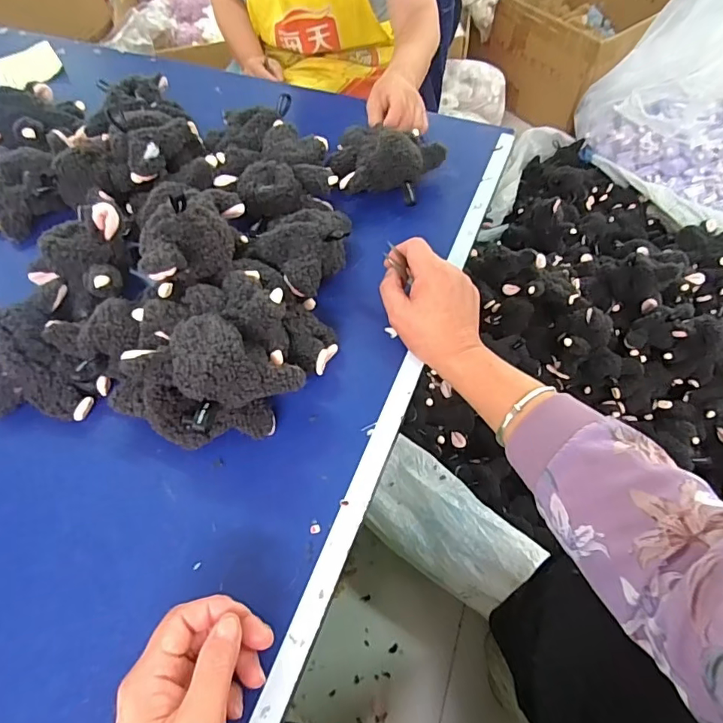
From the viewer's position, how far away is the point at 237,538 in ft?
1.275

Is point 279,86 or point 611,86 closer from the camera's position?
point 279,86

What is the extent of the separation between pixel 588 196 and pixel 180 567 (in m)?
1.256

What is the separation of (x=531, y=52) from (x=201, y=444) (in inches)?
57.50

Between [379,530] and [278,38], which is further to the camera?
[278,38]

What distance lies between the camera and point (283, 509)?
1.307ft

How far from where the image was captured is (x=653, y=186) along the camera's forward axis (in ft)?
3.679

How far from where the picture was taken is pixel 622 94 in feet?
3.798

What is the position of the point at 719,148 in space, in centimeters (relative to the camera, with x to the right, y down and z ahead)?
(79.5, -47.3, 107.5)

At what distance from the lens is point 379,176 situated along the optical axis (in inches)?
21.70

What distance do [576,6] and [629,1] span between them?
16.7cm

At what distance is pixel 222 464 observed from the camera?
0.419 m

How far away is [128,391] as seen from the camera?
0.406 metres

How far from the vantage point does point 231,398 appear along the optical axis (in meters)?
0.374

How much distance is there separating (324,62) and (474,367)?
30.49 inches

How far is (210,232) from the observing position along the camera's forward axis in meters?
0.417

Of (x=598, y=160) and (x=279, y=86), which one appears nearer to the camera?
(x=279, y=86)

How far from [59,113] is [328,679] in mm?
926

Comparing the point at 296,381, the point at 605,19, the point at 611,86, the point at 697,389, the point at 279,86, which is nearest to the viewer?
the point at 296,381

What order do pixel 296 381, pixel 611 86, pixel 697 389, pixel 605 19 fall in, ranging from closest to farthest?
pixel 296 381, pixel 697 389, pixel 611 86, pixel 605 19

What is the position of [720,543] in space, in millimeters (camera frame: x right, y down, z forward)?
(213, 108, 287)

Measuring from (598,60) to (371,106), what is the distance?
0.977 meters

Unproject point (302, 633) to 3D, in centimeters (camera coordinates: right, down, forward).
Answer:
(-4.3, 19.6, 35.0)
